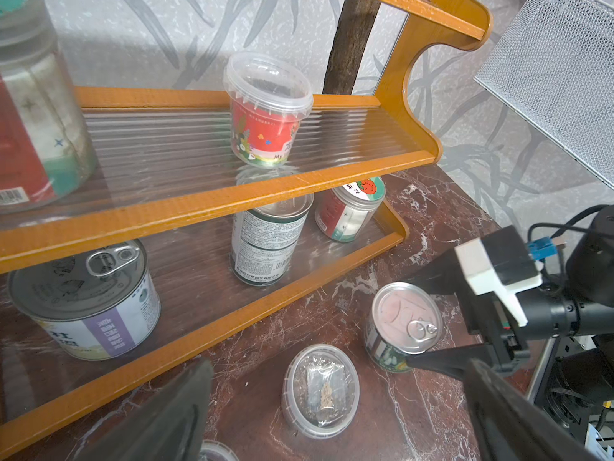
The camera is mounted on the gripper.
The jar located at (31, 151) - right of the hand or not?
No.
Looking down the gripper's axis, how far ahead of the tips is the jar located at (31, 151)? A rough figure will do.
3 in.
